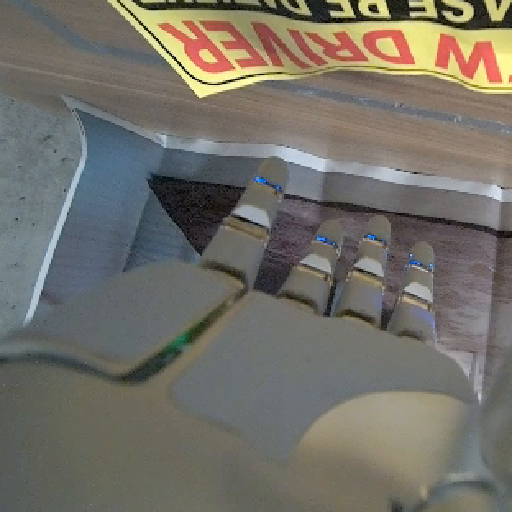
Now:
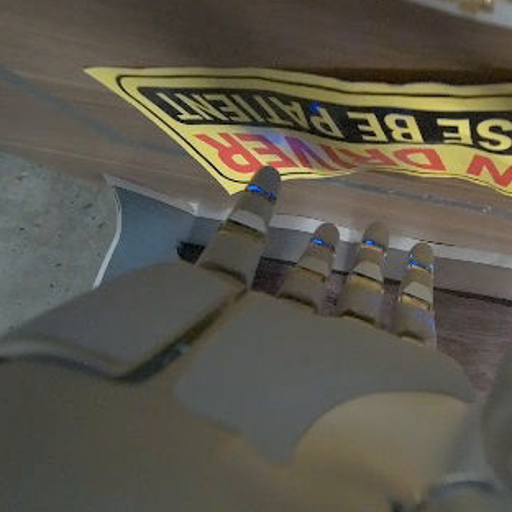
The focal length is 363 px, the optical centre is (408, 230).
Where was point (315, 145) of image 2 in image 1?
[284, 30]
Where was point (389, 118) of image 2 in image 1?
out of view
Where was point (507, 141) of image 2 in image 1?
[469, 10]
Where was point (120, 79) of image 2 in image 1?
out of view
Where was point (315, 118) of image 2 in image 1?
out of view
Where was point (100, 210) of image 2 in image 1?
[62, 143]
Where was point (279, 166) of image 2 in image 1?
[249, 65]
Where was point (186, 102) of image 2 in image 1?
out of view
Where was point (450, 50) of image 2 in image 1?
out of view
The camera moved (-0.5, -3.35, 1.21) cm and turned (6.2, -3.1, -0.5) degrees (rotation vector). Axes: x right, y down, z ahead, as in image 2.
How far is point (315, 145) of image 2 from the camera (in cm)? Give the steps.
Same point in image 1: (284, 30)
Lens distortion: small, but non-square pixels can throw off triangulation
Estimated depth ≈ 18.8 cm
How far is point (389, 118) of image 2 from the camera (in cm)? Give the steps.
Same point in image 1: out of view, so can't triangulate
Estimated depth ≈ 14.4 cm
